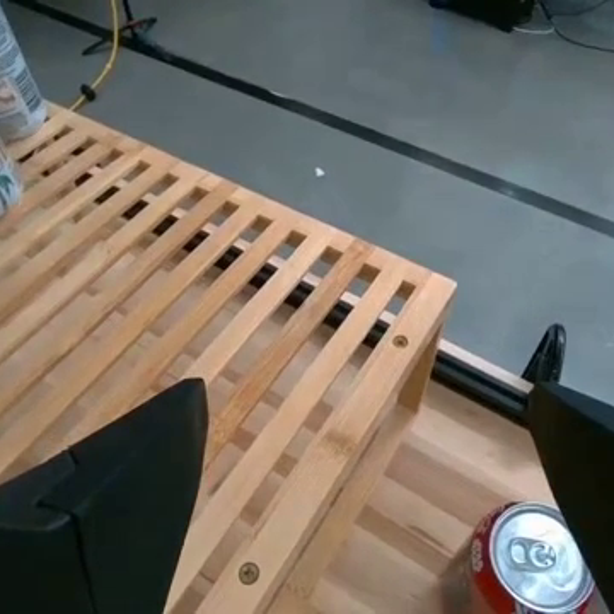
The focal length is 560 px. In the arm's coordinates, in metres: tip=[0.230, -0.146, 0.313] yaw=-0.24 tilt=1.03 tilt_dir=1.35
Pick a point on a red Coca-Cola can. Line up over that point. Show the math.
Red Coca-Cola can: pixel (519, 568)
Where the gripper would land: (367, 586)
Error right in the image ≈ 0.080 m
Error up in the image ≈ 0.019 m
Image right, in the arm's axes = (cos(yaw), sin(yaw)) = (cos(-0.24), sin(-0.24)) = (0.971, -0.238)
Image up, in the arm's axes = (-sin(yaw), cos(yaw)) = (0.238, 0.971)
Move = error right × image right + error up × image up = 0.080 × (0.971, -0.238) + 0.019 × (0.238, 0.971) = (0.082, -0.001) m
New position = tip + move = (0.230, -0.146) + (0.082, -0.001) = (0.312, -0.147) m
Distance to move = √(0.082² + (-0.001)²) = 0.082 m
Lined up to begin with (within 0.02 m)? 0.082 ≥ 0.02, so no
